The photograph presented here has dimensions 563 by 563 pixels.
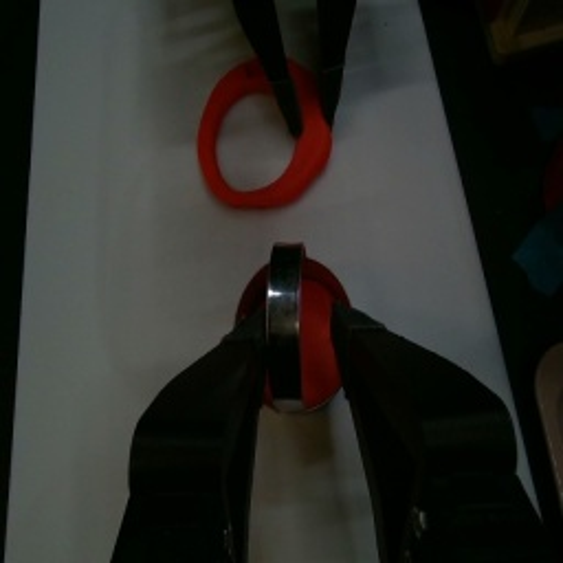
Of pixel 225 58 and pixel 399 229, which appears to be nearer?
pixel 399 229

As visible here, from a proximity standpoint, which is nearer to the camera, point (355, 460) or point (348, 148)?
point (355, 460)

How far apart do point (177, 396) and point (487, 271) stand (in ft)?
0.584

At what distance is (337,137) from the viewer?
217mm

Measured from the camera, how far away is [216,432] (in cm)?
7.2

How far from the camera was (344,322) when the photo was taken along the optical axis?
124 millimetres

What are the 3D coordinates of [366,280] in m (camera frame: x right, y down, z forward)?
(0.049, -0.001, 0.195)

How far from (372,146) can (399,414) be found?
0.529 feet

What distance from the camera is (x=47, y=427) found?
195 mm

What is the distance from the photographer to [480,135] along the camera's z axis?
208 mm

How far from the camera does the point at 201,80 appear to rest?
239 millimetres

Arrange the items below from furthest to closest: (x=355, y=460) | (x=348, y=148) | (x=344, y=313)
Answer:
(x=348, y=148), (x=355, y=460), (x=344, y=313)

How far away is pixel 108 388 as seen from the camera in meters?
0.197

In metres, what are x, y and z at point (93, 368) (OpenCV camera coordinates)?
(-0.109, 0.038, 0.201)

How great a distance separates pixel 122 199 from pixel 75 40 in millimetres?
116

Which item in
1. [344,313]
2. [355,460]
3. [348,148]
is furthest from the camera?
[348,148]

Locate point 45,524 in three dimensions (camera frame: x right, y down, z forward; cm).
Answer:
(-12.6, 9.8, 18.4)

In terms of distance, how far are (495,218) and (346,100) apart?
105 millimetres

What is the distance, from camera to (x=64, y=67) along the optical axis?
255 mm

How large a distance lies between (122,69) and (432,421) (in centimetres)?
26.9

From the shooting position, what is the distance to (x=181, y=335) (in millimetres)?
199

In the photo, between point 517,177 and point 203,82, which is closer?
point 517,177

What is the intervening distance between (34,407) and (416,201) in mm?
242
